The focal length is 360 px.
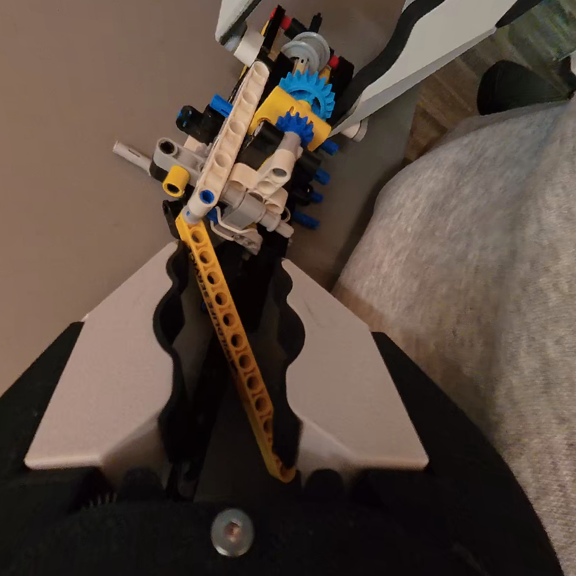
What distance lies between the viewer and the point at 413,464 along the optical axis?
6.7 centimetres

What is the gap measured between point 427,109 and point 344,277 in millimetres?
1669

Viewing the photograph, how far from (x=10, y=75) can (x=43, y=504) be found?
0.496 ft

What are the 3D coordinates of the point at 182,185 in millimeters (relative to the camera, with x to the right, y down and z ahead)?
(-39, -36, 122)

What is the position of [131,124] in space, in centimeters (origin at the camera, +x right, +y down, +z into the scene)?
(-6.9, -7.0, 14.6)

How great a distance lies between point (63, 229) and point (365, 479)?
126 millimetres

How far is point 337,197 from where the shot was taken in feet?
0.68

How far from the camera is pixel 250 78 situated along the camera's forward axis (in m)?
0.14

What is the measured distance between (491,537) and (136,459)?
0.06 meters

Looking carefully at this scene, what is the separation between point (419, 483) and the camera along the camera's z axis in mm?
64

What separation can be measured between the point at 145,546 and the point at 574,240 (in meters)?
0.14

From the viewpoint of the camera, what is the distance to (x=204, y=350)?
0.14 meters

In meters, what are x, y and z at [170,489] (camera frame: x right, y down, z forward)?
(-0.044, 0.073, 0.125)

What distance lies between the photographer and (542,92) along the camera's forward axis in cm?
34.9

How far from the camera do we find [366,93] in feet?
0.46

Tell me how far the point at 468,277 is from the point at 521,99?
0.899 feet

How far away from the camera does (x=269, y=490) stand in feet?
0.49

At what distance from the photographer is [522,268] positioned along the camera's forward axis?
0.422 feet
